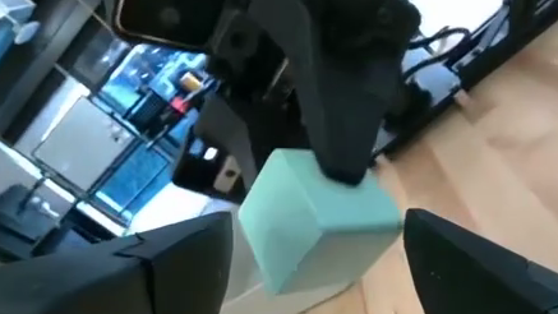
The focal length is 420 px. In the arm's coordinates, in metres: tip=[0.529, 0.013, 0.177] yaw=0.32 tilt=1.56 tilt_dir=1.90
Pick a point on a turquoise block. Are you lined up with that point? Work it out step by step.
Turquoise block: pixel (312, 224)
Spot straight below the gripper: (317, 229)
Gap right in the image ≈ 0.003 m
Gap up in the image ≈ -0.009 m
Image right, in the arm's axes = (cos(yaw), sin(yaw)) = (cos(0.32), sin(0.32)) = (0.949, 0.315)
Image up, in the arm's axes = (-sin(yaw), cos(yaw)) = (-0.315, 0.949)
Move = gap right × image right + gap up × image up = 0.003 × (0.949, 0.315) + (-0.009) × (-0.315, 0.949) = (0.006, -0.008) m
Target = tip + move = (0.529, 0.013) + (0.006, -0.008) = (0.535, 0.005) m
Length of the move = √(0.006² + (-0.008)²) = 0.010 m
Lined up (within 0.02 m)? 0.010 < 0.02, so yes
